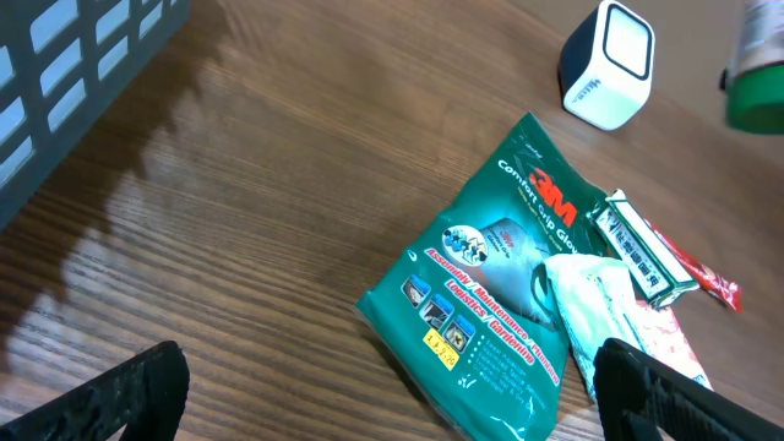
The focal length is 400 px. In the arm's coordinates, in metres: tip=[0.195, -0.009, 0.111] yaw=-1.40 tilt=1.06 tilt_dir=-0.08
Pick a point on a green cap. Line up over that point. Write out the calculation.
Green cap: pixel (755, 94)
Spot straight below the gripper: (281, 414)
Offset right in the picture: about 0.251 m
Offset up in the picture: about 0.190 m
Picture right, in the arm's axes = (cos(yaw), sin(yaw)) = (cos(-1.40), sin(-1.40)) = (0.170, -0.985)
Picture up, in the arm's axes = (-sin(yaw), cos(yaw)) = (0.985, 0.170)
Move = offset right * picture right + offset up * picture up = 0.251 * (0.170, -0.985) + 0.190 * (0.985, 0.170) = (0.230, -0.215) m
Target = tip + move = (0.195, -0.009) + (0.230, -0.215) = (0.425, -0.224) m
Distance to move = sqrt(0.230^2 + (-0.215)^2) = 0.315 m
Lined up before the move (within 0.02 m)? 0.315 >= 0.02, so no
